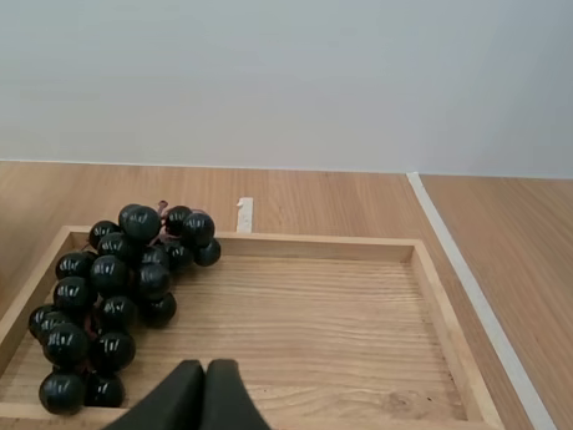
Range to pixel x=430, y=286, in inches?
12.2 inches.
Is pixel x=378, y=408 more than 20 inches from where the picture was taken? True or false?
False.
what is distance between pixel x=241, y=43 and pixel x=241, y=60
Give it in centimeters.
1.5 centimeters.
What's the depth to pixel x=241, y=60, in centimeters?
43.3 centimeters.
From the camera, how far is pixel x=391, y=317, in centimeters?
30.4 centimeters.
